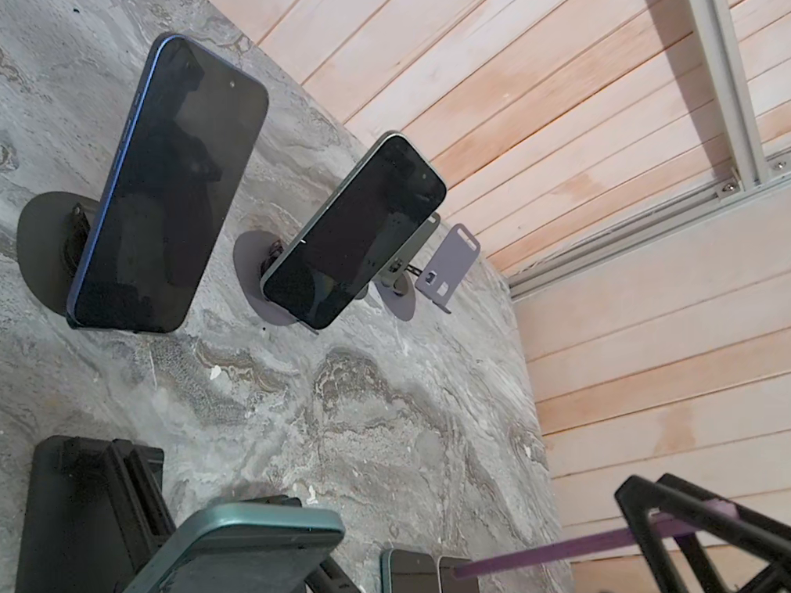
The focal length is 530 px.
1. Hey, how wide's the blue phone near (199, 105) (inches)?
2.6in
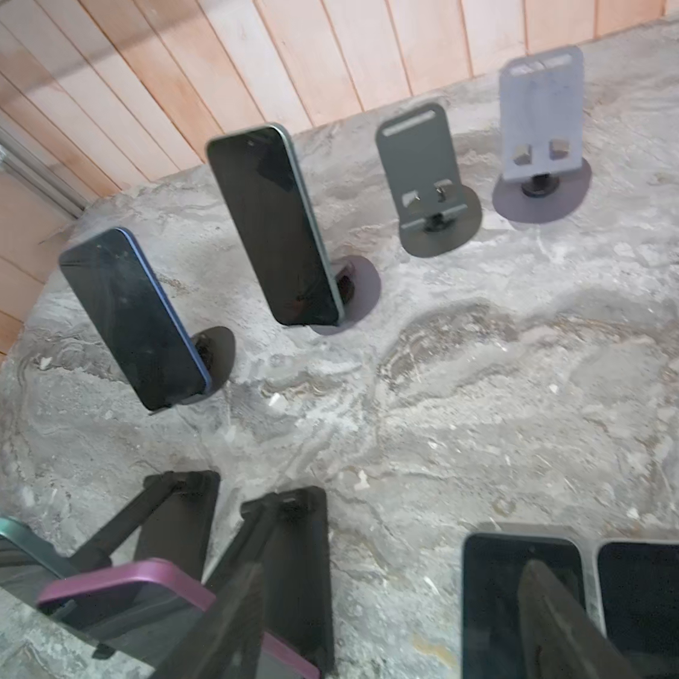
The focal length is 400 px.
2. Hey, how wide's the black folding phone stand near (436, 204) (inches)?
2.3in
